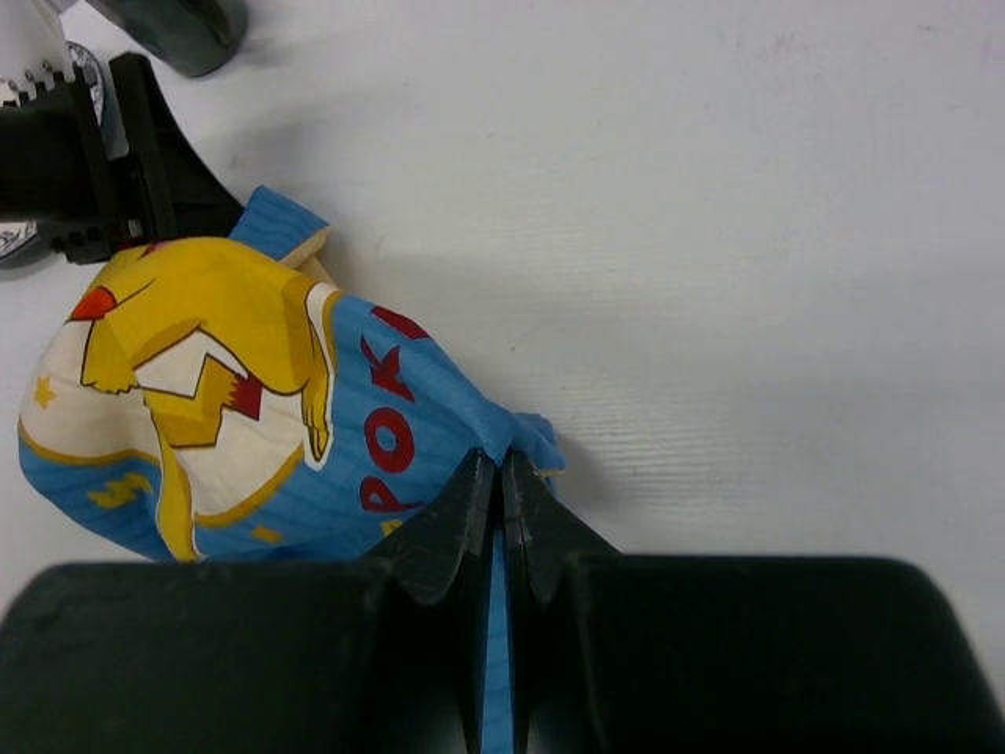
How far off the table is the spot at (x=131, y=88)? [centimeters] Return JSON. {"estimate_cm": 12.0}
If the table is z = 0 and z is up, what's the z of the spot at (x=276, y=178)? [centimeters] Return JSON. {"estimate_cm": 0.0}
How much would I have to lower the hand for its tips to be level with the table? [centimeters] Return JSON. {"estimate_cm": 15.5}
